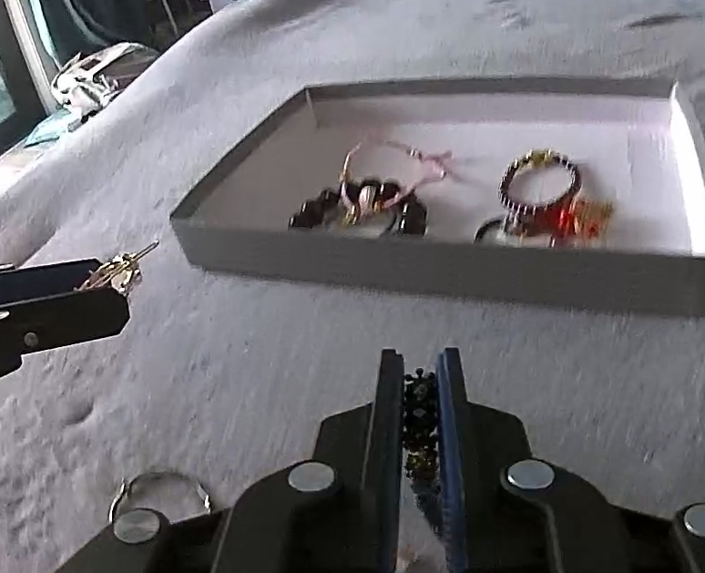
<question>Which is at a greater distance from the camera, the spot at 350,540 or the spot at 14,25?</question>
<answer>spot at 14,25</answer>
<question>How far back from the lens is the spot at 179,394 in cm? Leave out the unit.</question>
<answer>26.3</answer>
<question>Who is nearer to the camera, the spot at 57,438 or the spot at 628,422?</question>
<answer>spot at 628,422</answer>
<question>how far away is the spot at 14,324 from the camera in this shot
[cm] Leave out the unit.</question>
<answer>16.5</answer>
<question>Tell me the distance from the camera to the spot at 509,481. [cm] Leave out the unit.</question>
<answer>7.8</answer>
